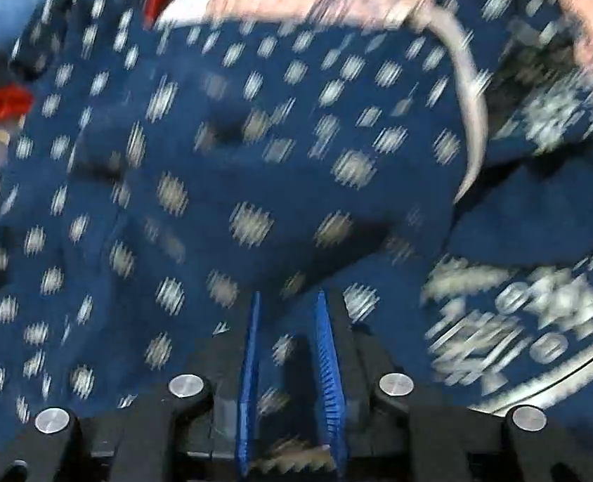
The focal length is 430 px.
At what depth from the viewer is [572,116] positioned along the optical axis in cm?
18.3

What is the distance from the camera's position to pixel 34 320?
17.3cm

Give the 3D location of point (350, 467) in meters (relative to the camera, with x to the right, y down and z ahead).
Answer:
(0.010, 0.040, 0.068)

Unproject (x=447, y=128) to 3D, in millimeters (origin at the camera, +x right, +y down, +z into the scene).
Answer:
(68, -49, 182)

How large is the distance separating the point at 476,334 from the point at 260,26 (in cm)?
22.0

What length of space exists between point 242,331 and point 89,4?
0.276 m

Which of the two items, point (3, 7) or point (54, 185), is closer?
point (54, 185)

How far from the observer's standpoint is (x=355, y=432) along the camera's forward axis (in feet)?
0.239

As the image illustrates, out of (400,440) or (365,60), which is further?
(365,60)

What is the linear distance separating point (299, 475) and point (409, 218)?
105 mm

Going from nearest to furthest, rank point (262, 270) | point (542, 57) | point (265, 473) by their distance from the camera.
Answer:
point (265, 473)
point (262, 270)
point (542, 57)

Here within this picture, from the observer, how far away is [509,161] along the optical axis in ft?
0.659

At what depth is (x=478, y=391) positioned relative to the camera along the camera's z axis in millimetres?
140

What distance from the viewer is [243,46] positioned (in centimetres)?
24.4

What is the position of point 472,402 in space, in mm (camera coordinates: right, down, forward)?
(62, 58, 137)

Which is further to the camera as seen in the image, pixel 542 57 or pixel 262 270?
pixel 542 57

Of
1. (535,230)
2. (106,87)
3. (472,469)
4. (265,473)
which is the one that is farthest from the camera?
(106,87)

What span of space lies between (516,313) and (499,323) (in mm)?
11

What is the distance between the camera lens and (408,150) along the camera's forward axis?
0.176 m

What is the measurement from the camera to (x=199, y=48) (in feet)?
0.813

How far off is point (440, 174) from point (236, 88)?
0.377 feet

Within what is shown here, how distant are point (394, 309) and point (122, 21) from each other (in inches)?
10.50

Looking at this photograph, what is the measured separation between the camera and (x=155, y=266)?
0.546ft
